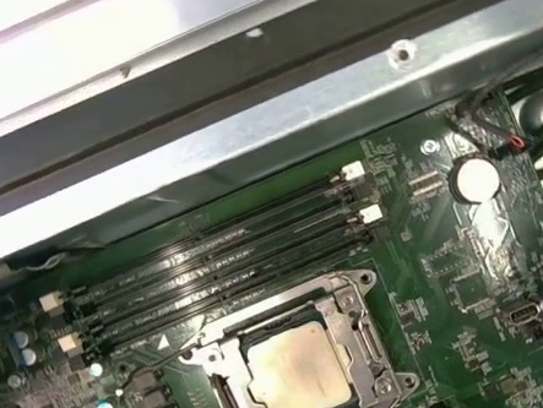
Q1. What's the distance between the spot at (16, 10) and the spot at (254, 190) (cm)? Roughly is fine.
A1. They're about 16 centimetres apart.

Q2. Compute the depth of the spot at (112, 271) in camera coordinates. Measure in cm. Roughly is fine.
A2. Somewhere near 24 centimetres.

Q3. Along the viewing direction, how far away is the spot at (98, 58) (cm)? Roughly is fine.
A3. Roughly 27 centimetres from the viewpoint.

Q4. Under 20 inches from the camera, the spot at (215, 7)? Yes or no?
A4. Yes.

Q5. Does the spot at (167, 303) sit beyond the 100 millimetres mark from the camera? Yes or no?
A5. Yes.

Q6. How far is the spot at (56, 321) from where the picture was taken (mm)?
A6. It's about 225 millimetres away.

